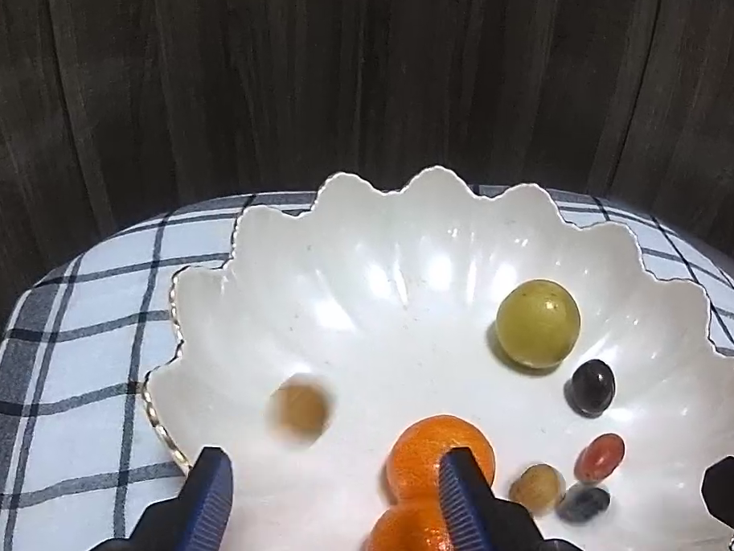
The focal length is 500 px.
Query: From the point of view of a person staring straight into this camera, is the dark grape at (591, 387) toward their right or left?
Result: Left.
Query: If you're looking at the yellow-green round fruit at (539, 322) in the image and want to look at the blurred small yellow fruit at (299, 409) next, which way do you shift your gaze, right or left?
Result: Left.
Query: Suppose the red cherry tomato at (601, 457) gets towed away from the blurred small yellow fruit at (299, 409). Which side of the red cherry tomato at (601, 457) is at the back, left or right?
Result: Left.
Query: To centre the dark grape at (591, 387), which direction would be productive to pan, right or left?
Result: Right.
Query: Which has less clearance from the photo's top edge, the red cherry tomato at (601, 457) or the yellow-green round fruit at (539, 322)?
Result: The yellow-green round fruit.
